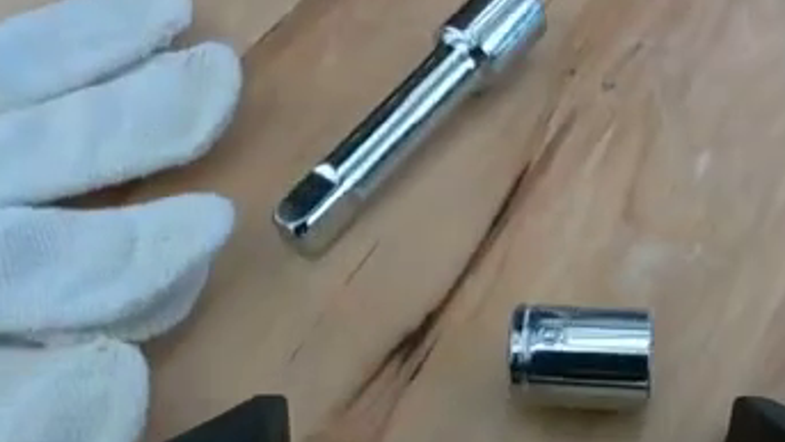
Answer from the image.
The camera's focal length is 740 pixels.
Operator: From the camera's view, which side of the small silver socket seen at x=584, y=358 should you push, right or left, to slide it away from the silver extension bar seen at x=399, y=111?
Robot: left
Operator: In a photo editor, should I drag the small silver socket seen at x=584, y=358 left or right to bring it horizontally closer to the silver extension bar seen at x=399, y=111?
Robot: left
